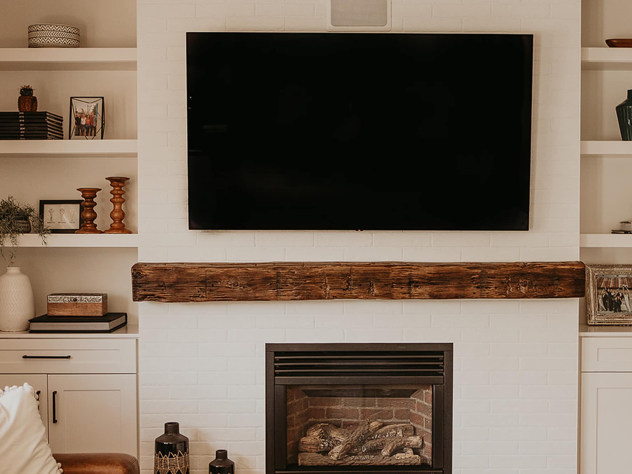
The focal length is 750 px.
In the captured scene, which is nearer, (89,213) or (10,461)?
(10,461)

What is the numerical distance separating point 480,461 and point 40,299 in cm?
228

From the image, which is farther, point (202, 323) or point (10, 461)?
point (202, 323)

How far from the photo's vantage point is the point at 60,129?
364 cm

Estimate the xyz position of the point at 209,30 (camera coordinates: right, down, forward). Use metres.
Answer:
(-0.46, -0.90, 3.34)

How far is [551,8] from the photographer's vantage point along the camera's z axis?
3.31 m

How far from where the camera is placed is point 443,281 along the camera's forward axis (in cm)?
326

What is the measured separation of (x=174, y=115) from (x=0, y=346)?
132 centimetres

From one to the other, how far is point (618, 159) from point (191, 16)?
84.4 inches

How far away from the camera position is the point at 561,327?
335 centimetres

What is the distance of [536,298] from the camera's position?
3274 millimetres

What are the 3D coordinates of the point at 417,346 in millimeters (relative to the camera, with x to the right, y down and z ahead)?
(454, 489, 3338)

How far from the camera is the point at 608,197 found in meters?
3.69

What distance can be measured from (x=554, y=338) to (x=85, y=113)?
2.46 m

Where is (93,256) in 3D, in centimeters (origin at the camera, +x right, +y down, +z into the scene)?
(-112, 10, 382)

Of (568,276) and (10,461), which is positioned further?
(568,276)

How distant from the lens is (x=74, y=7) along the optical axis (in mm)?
3756

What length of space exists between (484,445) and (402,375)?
0.49 m

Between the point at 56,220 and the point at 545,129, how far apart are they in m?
2.36

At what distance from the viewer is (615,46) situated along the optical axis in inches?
136

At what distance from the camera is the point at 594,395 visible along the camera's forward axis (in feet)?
11.0
